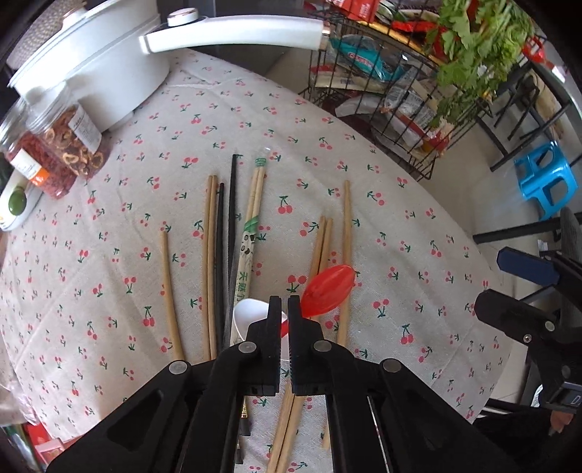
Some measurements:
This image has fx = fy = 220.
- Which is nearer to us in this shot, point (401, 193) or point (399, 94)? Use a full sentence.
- In the comparison between point (401, 193) and point (399, 94), the closer to the camera is point (401, 193).
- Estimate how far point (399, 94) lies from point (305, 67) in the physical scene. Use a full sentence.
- The estimated distance from point (399, 94) to point (305, 67) is 72.7 centimeters.
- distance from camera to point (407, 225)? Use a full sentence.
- Judging by eye, point (407, 225) is 19.0 centimeters from the camera.
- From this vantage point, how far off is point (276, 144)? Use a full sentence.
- The distance between the lens and point (276, 144) is 21.0 centimeters.
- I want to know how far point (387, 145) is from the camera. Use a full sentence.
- Looking through the camera, point (387, 145) is about 36.0 centimeters away.
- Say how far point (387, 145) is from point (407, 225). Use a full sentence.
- As the crow flies, point (387, 145) to point (407, 225) is 25.4 centimeters.
